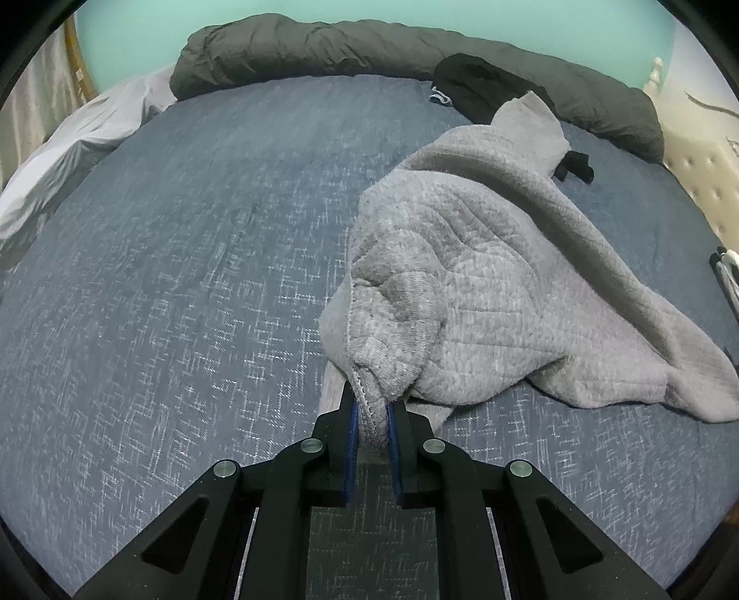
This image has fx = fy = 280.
Determine whether the grey quilted sweatshirt at (x=499, y=277) or the black garment at (x=480, y=88) is closer to the camera. Format: JSON Answer: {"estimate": "grey quilted sweatshirt"}
what is distance of the blue bed cover at (x=184, y=277) to the camera
Answer in centimetres. Round it. Format: JSON Answer: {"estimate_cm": 21}
What is the depth value of the point at (x=149, y=205) in centimetres? Round it. Format: JSON Answer: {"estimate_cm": 27}
distance camera the point at (x=585, y=297)
Answer in centimetres. Round it. Format: JSON Answer: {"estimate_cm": 21}
